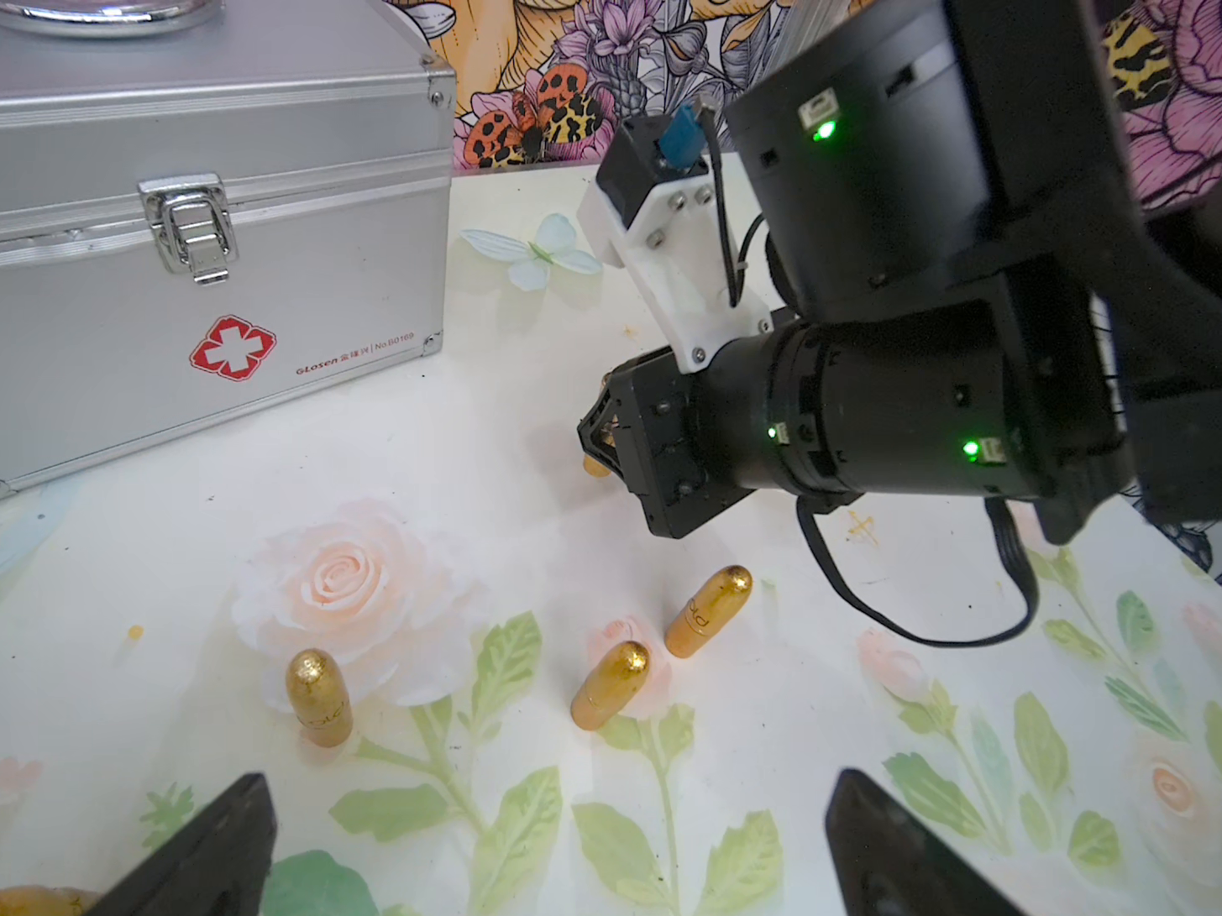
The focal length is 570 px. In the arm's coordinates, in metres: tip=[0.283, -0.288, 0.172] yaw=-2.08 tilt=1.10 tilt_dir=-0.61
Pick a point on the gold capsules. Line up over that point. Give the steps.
Gold capsules: at (611, 686)
Going straight down, the gripper lands at: (476, 873)
Error right in the image ≈ 0.047 m
Error up in the image ≈ 0.058 m
Image right, in the arm's axes = (cos(yaw), sin(yaw)) = (cos(-2.08), sin(-2.08)) = (-0.487, -0.873)
Image up, in the arm's axes = (-sin(yaw), cos(yaw)) = (0.873, -0.487)
Move = error right · image right + error up · image up = 0.047 · (-0.487, -0.873) + 0.058 · (0.873, -0.487) = (0.028, -0.069) m
Target = tip + move = (0.283, -0.288) + (0.028, -0.069) = (0.311, -0.357) m
Length of the move = √(0.028² + (-0.069)²) = 0.074 m
Lined up before the move (within 0.02 m)? 0.074 ≥ 0.02, so no
